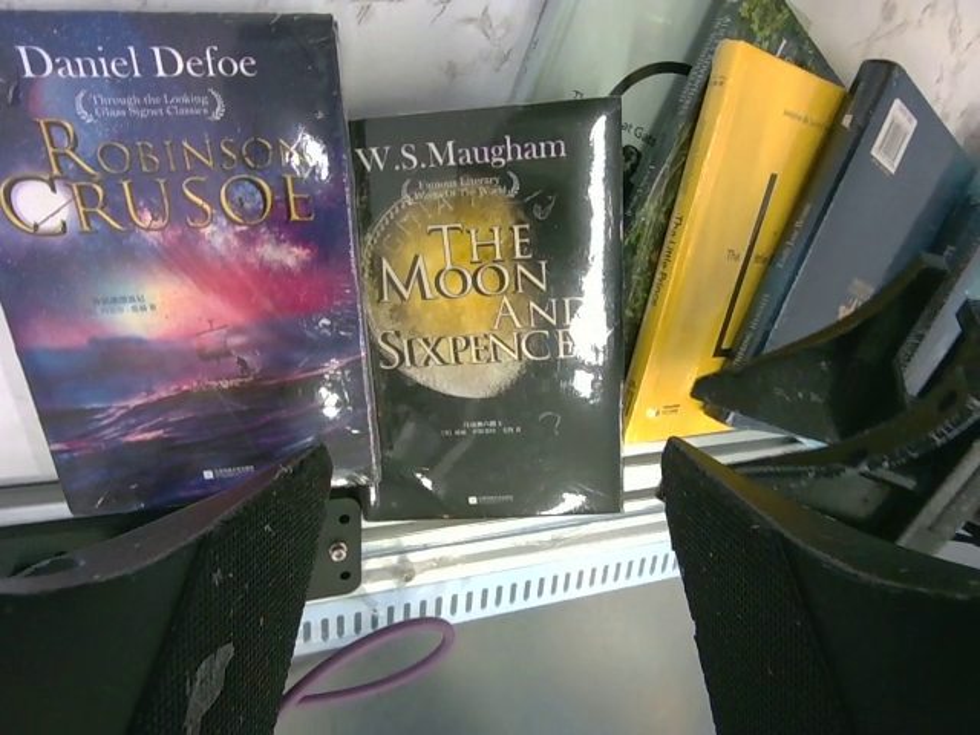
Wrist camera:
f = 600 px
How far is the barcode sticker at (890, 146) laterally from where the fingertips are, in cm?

22.9 cm to the right

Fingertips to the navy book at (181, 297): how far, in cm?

about 18.8 cm

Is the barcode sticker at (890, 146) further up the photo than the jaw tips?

yes

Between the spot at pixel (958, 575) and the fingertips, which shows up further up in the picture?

the fingertips

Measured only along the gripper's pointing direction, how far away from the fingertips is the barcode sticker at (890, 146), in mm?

about 238 mm

